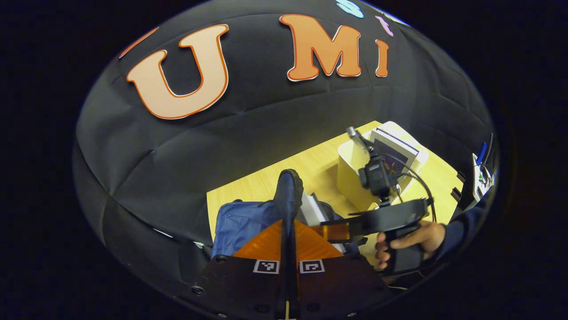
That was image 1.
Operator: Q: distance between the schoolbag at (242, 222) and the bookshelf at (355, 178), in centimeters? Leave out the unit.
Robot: 35.9
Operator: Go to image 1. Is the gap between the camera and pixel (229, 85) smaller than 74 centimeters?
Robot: Yes.
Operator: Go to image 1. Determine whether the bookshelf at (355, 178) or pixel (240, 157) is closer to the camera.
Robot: bookshelf at (355, 178)
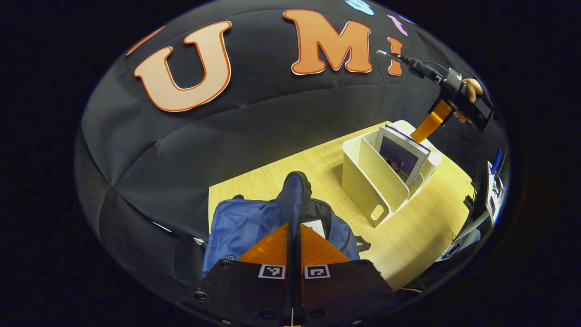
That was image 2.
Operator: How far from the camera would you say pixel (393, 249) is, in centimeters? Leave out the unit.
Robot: 28.4
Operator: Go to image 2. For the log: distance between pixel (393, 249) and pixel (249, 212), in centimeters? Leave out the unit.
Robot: 46.1
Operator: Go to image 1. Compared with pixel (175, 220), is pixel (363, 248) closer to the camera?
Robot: Yes.
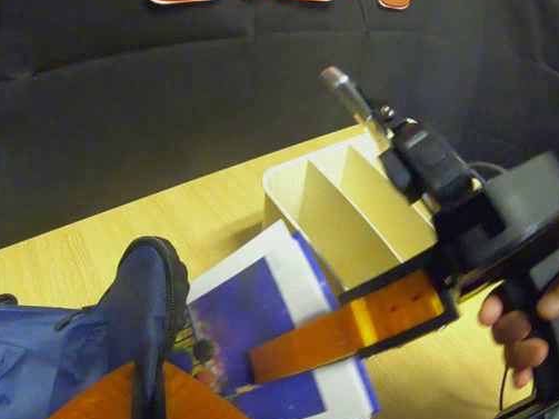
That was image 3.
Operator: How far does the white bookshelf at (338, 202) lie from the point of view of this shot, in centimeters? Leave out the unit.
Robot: 47.2
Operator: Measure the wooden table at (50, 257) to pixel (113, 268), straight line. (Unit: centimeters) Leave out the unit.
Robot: 12.5
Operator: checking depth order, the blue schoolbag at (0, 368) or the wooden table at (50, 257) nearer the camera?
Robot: blue schoolbag
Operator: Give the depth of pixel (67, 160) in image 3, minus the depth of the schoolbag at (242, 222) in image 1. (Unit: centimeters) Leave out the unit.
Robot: 10.2
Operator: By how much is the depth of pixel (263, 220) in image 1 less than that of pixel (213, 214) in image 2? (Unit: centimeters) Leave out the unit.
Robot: 17.0
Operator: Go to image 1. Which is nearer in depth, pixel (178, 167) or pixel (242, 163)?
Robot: pixel (178, 167)
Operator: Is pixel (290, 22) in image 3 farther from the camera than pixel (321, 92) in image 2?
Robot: Yes.
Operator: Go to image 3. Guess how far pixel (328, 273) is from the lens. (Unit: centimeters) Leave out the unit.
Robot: 37.5
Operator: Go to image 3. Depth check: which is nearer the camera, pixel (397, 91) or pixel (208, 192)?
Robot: pixel (208, 192)
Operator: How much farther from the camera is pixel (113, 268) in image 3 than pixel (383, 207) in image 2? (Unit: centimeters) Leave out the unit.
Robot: 23.0
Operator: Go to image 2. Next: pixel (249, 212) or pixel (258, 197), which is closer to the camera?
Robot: pixel (249, 212)
